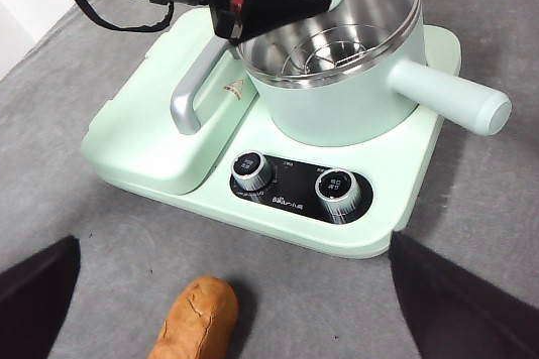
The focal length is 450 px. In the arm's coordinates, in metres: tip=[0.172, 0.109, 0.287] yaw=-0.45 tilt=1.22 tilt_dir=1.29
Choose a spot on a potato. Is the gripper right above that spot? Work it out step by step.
Potato: pixel (194, 330)
Where the gripper would land: below the image
Error right in the image ~ -0.133 m
Error up in the image ~ 0.088 m
Image right, in the arm's axes = (cos(yaw), sin(yaw)) = (cos(-0.45), sin(-0.45)) = (0.900, -0.435)
Image up, in the arm's axes = (-sin(yaw), cos(yaw)) = (0.435, 0.900)
Move = error right * image right + error up * image up = -0.133 * (0.900, -0.435) + 0.088 * (0.435, 0.900) = (-0.081, 0.137) m
Goal = tip + move = (0.172, 0.109) + (-0.081, 0.137) = (0.091, 0.246) m
Distance to move = sqrt((-0.081)**2 + 0.137**2) = 0.159 m
Lined up (within 0.02 m)? 0.159 >= 0.02, so no
